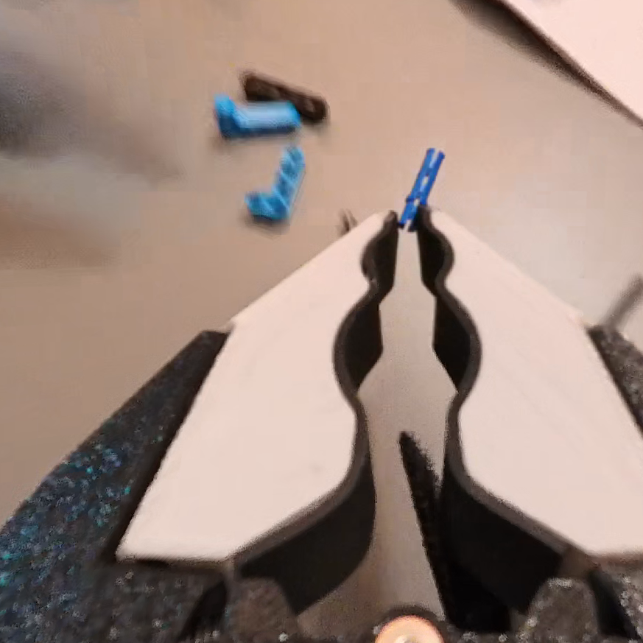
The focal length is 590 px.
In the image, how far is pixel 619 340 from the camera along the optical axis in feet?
0.285

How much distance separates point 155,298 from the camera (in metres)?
0.219

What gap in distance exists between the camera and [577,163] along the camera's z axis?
0.747 feet

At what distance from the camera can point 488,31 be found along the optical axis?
0.852 ft

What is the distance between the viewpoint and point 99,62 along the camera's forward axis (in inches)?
10.49

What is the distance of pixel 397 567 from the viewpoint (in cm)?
17.8

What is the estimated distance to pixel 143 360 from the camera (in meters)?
0.211

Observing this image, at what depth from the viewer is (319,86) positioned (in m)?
0.253

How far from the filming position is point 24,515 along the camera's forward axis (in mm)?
76
